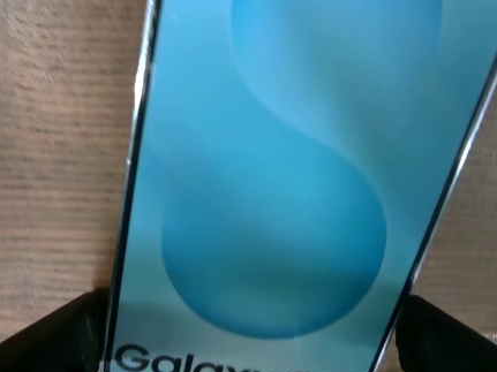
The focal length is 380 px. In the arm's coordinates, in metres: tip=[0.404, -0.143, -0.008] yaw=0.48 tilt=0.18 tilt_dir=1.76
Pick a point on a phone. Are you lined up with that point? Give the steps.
Phone: pixel (317, 74)
Spot straight below the gripper: (254, 313)
Gap right in the image ≈ 0.013 m
Gap up in the image ≈ 0.059 m
Image right, in the arm's axes = (cos(yaw), sin(yaw)) = (cos(0.48), sin(0.48)) = (0.887, 0.462)
Image up, in the arm's axes = (-sin(yaw), cos(yaw)) = (-0.462, 0.887)
Move = gap right × image right + gap up × image up = 0.013 × (0.887, 0.462) + 0.059 × (-0.462, 0.887) = (-0.016, 0.058) m
New position = tip + move = (0.404, -0.143) + (-0.016, 0.058) = (0.388, -0.085) m
Length of the move = √((-0.016)² + 0.058²) = 0.060 m
Lined up (within 0.02 m)? 0.060 ≥ 0.02, so no
